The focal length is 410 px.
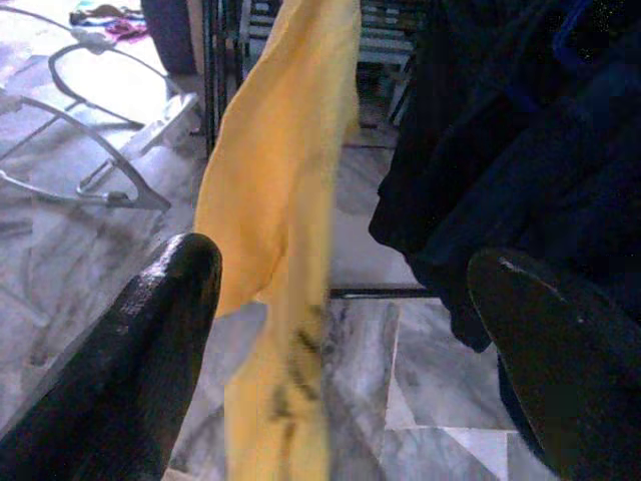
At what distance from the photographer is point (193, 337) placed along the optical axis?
0.08 metres

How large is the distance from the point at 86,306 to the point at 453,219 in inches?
32.85

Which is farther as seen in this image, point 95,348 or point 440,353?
point 440,353

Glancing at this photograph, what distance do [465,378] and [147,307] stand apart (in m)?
0.94

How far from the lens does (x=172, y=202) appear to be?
3.695ft

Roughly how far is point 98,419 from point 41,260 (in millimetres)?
1087

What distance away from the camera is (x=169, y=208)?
3.625 ft

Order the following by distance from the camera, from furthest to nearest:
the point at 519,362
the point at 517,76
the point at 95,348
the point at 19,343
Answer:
the point at 19,343, the point at 517,76, the point at 519,362, the point at 95,348

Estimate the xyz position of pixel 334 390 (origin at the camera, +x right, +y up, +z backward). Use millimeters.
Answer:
(22, -308, -833)

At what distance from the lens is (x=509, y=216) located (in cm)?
30.6

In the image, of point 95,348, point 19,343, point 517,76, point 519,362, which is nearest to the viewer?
point 95,348

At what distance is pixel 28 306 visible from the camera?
0.86m

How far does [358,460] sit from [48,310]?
708mm

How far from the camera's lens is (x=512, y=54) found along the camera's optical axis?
11.85 inches

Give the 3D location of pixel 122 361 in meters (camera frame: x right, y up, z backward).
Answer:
(-0.029, -0.017, -0.058)

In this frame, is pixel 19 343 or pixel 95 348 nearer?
pixel 95 348

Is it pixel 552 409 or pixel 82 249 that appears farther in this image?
pixel 82 249

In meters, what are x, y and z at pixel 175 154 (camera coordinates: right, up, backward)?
(-0.463, 0.268, -1.275)

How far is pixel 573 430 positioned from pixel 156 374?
0.227 ft

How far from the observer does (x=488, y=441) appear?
0.81 metres

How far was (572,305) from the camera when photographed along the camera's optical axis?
0.228 feet

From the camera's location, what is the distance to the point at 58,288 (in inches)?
35.42

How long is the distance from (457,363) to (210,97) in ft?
2.49
